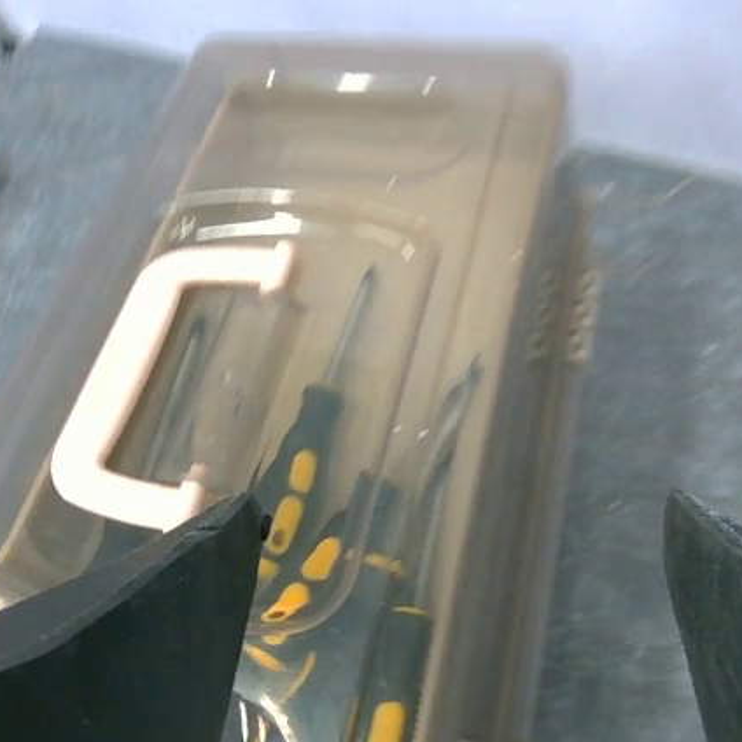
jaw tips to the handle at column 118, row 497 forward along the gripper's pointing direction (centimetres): 5.8
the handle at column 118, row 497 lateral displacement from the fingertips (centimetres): left 11.5
